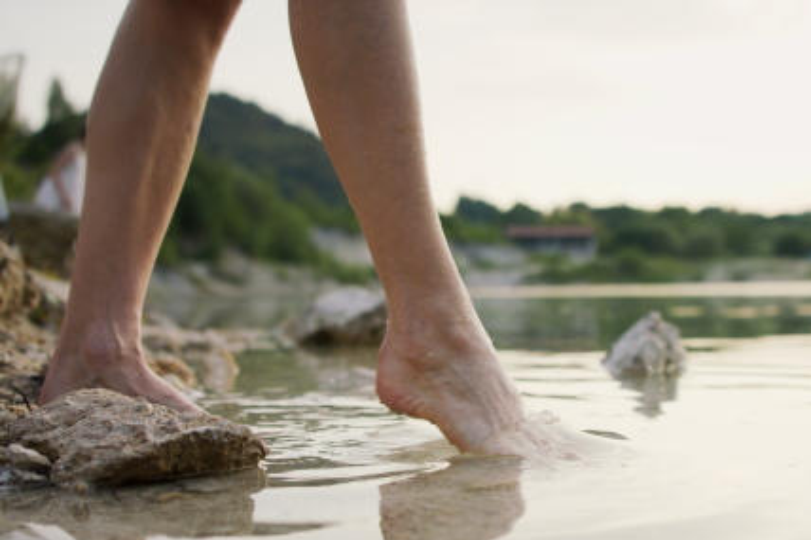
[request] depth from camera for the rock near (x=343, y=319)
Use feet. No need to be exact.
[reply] about 6 feet
